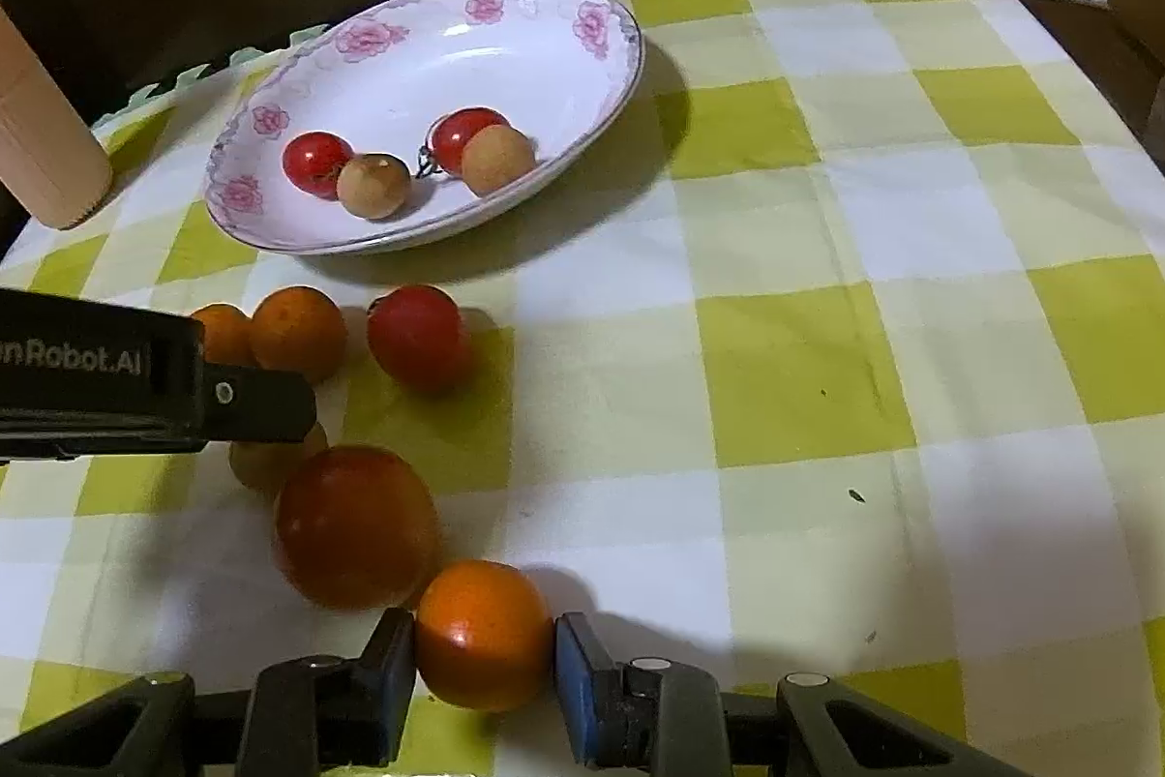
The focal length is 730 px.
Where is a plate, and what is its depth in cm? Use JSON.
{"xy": [547, 53], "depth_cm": 27.0}
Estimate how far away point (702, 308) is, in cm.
20.2
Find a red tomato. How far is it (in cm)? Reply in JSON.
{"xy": [315, 158], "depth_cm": 25.4}
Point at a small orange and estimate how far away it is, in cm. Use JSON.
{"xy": [482, 620], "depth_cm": 12.8}
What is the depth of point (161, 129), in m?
0.374
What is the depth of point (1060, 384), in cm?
15.2
